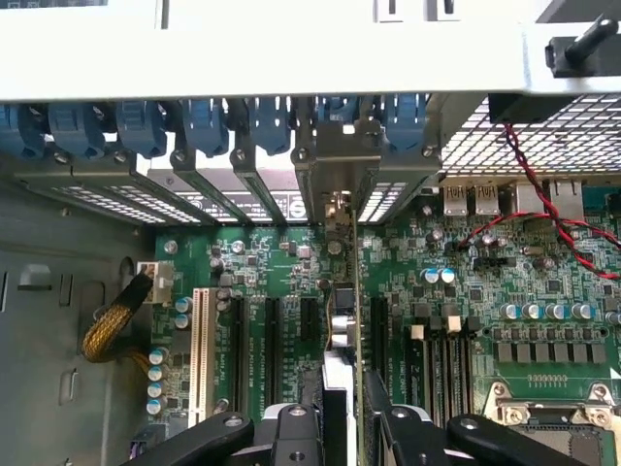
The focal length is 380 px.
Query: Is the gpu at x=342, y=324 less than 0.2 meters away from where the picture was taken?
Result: Yes.
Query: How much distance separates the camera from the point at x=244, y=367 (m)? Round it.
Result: 0.22 meters.
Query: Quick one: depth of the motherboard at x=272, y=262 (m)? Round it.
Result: 0.23 meters.
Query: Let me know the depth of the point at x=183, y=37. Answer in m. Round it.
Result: 0.09 meters.
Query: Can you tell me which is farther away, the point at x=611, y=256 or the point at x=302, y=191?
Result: The point at x=611, y=256.
